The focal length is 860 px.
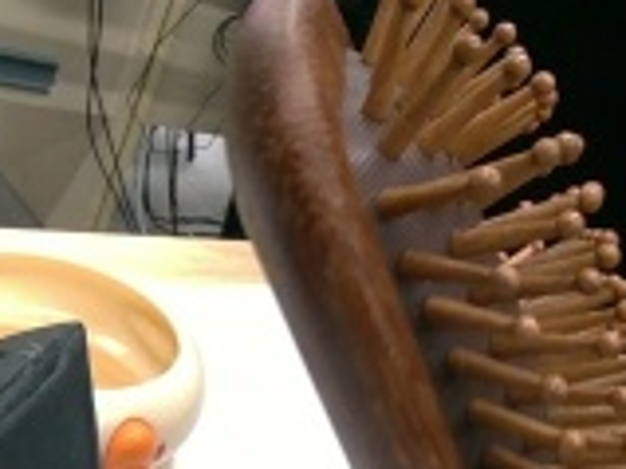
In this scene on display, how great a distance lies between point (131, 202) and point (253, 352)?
142.5 centimetres

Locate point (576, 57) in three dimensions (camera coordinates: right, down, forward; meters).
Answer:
(0.448, -0.300, 1.436)

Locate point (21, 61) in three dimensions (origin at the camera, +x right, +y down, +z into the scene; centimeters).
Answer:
(-49.5, -29.4, 155.4)

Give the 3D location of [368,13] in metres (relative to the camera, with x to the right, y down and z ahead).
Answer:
(0.097, -0.374, 1.489)

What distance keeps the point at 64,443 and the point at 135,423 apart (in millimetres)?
163

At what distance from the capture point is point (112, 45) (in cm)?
162.9

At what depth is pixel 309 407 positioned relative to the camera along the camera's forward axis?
1.542 feet

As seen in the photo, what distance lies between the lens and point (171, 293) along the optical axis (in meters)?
0.53

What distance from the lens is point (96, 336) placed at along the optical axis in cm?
30.5

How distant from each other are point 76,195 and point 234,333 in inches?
54.74

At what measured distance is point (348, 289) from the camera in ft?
0.32

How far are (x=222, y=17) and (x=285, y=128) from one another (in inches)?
66.52

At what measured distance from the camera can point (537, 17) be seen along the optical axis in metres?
1.50

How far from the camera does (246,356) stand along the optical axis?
495mm

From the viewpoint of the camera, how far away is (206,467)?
391mm

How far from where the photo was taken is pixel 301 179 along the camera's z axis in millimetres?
97
